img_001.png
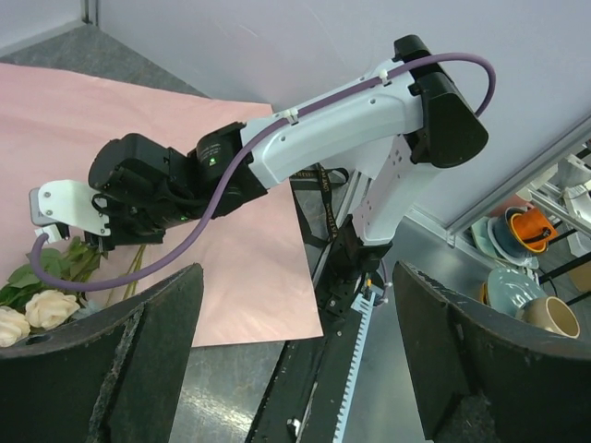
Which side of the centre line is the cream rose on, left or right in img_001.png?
left
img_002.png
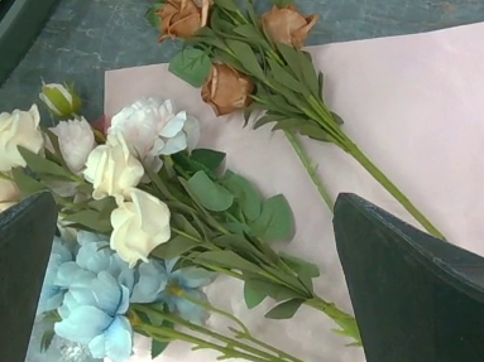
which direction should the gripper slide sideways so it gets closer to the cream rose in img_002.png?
left
